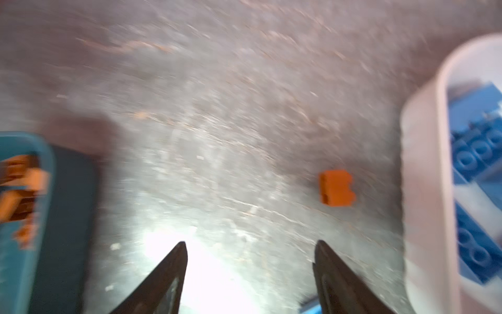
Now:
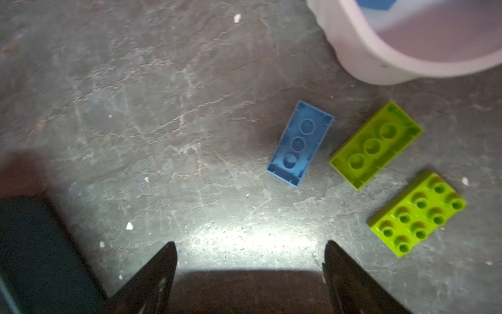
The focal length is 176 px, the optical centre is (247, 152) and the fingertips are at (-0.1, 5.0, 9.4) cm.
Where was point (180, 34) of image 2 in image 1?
[293, 150]
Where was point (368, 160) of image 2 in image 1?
out of view
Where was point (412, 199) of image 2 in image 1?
out of view
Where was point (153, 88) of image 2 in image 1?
[247, 168]
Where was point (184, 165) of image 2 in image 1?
[231, 245]
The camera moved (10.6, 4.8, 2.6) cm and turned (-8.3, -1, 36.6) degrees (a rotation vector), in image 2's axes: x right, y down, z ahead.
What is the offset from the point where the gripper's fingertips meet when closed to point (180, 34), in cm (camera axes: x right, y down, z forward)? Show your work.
Same point in image 1: (293, 150)
Lens distortion: small
Without the rotation = (293, 150) rotated by (8.3, 1, -36.6) degrees = (279, 97)
Shift in x = 279 − 180 = 99 px
Pixels from centre = 279 − 247 = 32 px
Depth = (focal length × move right − pixels from centre × move ahead) ÷ shift = (176 × 10.6 − 32 × 2.6) ÷ 99 = (1865.6 − 83.2) ÷ 99 = 1782.4 ÷ 99 = 18.0 cm
Right of the camera ≈ -7.0 cm
Down from the camera ≈ -11.3 cm
Offset = (right, down, depth) − fingertips = (-7.0, -11.3, 18.0) − (-0.1, 5.0, 9.4) = (-6.9, -16.3, 8.6) cm
Would closing now pinch that exact spot? no
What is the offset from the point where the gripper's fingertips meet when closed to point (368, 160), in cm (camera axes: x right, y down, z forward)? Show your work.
Same point in image 1: out of view, so can't triangulate
Depth ≈ 14.5 cm
Right of the camera = (x − centre x) × depth ÷ focal length = (368 − 247) × 14.5 ÷ 176 = 10.0 cm
Down from the camera = (y − centre y) × depth ÷ focal length = (160 − 152) × 14.5 ÷ 176 = 0.7 cm
Offset = (right, down, depth) − fingertips = (10.0, 0.7, 14.5) − (-0.1, 5.0, 9.4) = (10.1, -4.3, 5.1) cm
Would closing now pinch that exact spot? no
